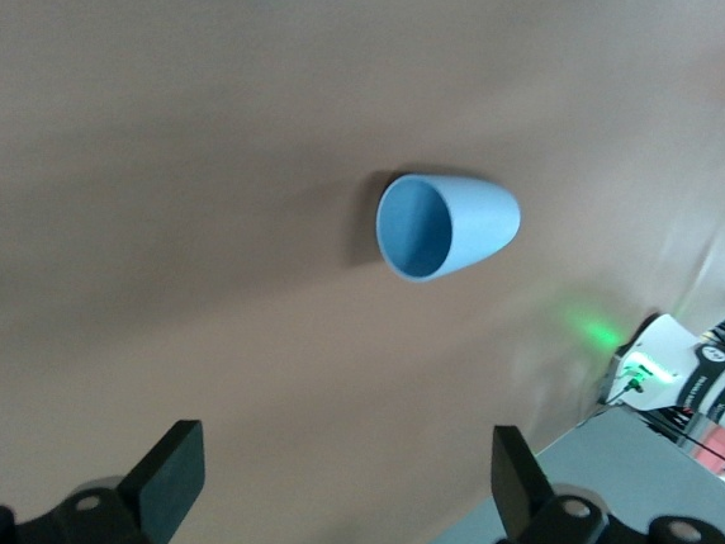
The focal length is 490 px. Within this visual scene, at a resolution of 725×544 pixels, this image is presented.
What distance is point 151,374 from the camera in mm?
332

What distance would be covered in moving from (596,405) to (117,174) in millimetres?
1006

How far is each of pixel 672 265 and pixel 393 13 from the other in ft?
2.566

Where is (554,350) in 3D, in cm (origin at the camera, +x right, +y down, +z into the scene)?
(28.6, 11.7, 72.1)

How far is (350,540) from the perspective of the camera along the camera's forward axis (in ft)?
2.053

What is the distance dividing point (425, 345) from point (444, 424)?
0.168 m

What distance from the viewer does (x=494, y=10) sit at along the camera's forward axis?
1.142 ft

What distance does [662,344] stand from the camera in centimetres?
88.8

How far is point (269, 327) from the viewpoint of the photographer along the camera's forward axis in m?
0.372

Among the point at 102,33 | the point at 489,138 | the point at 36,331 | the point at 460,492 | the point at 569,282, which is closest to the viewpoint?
the point at 102,33

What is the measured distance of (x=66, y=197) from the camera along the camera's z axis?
0.824 ft

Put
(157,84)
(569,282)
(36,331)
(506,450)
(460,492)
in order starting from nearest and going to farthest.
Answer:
1. (506,450)
2. (157,84)
3. (36,331)
4. (569,282)
5. (460,492)

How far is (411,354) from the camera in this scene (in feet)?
1.635

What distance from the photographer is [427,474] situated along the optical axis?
66.4cm

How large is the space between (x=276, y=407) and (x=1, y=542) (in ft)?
1.073

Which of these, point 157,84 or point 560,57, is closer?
point 157,84

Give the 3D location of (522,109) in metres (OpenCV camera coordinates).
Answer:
(0.139, -0.140, 0.418)

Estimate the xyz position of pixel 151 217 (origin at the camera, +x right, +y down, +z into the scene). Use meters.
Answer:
(-0.119, -0.031, 0.281)

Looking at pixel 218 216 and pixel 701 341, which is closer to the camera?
pixel 218 216

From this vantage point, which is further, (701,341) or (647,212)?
(701,341)

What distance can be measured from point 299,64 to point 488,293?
1.097ft

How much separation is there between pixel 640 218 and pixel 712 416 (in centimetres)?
42.7

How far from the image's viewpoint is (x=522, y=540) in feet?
0.295
